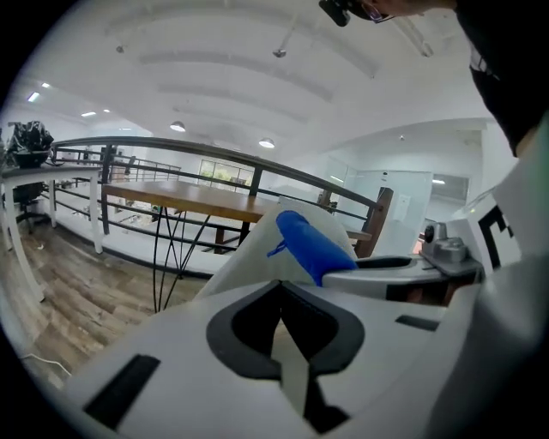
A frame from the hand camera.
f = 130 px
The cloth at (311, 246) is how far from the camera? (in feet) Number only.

0.4

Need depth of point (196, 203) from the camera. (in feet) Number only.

0.9

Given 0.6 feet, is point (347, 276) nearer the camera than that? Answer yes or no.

yes

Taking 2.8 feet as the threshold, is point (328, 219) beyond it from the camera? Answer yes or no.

no

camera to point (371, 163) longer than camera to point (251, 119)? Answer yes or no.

no

